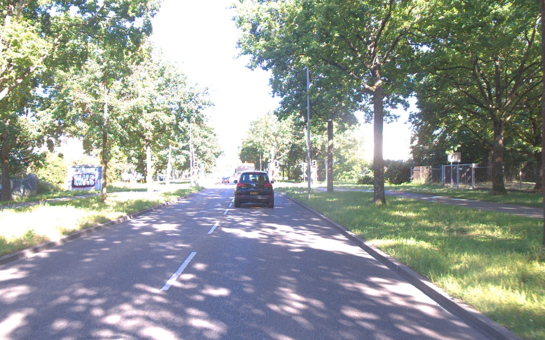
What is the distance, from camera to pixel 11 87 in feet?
44.9

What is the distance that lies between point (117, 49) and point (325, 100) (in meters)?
14.8

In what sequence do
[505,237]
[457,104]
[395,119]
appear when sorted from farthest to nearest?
[395,119]
[457,104]
[505,237]

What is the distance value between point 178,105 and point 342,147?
1541 inches

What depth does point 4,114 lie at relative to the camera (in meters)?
16.1

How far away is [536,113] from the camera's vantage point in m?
26.5

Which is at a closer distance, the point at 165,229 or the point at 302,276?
the point at 302,276

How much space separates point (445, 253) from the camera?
327 inches

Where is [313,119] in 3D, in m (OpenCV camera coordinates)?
(2.54, -3.05, 31.07)

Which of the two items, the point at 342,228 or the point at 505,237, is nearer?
the point at 505,237

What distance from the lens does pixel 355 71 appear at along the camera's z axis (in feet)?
67.7

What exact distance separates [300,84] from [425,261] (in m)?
25.0

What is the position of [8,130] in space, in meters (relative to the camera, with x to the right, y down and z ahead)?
(-14.70, -2.10, 27.48)

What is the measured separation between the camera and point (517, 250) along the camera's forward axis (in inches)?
343

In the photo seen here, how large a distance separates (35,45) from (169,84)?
23.0m

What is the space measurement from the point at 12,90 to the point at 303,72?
17294mm

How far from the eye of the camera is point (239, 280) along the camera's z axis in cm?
703

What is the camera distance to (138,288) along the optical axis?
6.58m

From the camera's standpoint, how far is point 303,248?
1038 cm

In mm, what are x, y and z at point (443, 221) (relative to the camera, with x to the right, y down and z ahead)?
(4875, 1392, 14090)

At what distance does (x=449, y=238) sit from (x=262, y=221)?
7050 millimetres

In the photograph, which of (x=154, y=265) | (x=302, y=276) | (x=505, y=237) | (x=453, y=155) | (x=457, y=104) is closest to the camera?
(x=302, y=276)

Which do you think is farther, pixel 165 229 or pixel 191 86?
pixel 191 86
